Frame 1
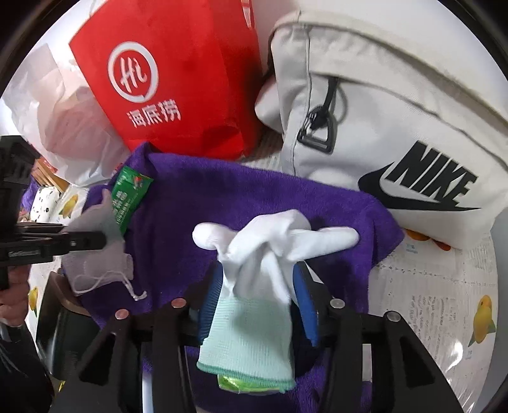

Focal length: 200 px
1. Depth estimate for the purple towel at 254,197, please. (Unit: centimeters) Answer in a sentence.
The range from the camera to the purple towel at 254,197 is 20.4 cm.
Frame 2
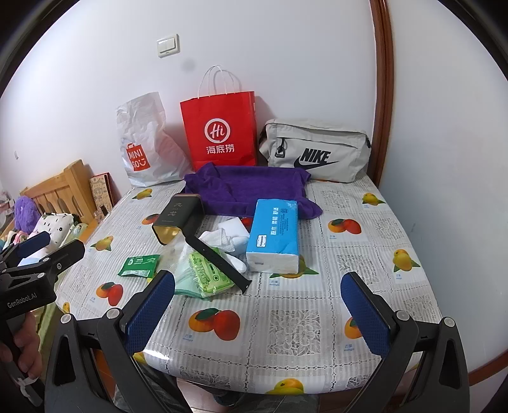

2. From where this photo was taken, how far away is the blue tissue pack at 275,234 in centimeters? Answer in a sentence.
The blue tissue pack at 275,234 appears at a camera distance of 34.1 cm.
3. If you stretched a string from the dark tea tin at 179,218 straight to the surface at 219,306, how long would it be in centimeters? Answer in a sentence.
The estimated distance from the surface at 219,306 to the dark tea tin at 179,218 is 20.1 cm.
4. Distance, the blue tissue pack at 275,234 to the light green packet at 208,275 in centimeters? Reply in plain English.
Straight-line distance, the blue tissue pack at 275,234 to the light green packet at 208,275: 13.4 cm.
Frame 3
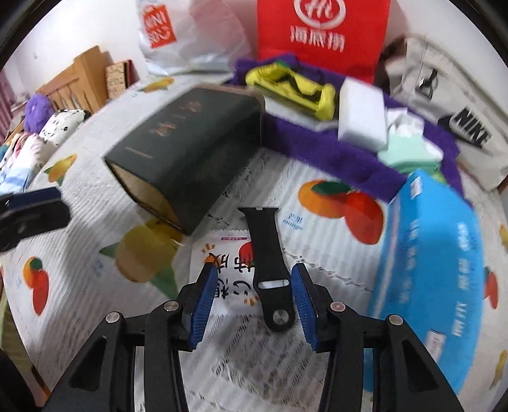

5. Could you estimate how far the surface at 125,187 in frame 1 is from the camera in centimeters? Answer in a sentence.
Along the camera's viewing axis, the surface at 125,187 in frame 1 is 21.7 cm out.
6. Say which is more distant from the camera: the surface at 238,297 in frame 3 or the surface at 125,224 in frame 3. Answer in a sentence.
Between the surface at 238,297 in frame 3 and the surface at 125,224 in frame 3, the greater distance from the camera belongs to the surface at 125,224 in frame 3.
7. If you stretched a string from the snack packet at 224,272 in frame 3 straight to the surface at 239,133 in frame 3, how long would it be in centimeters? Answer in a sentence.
The direct distance between the snack packet at 224,272 in frame 3 and the surface at 239,133 in frame 3 works out to 10.2 cm.
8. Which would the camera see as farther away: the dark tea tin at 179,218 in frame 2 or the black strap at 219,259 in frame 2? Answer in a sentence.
Given the dark tea tin at 179,218 in frame 2 and the black strap at 219,259 in frame 2, the farther one from the lens is the dark tea tin.
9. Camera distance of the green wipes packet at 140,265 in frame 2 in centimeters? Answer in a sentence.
The depth of the green wipes packet at 140,265 in frame 2 is 34.2 cm.
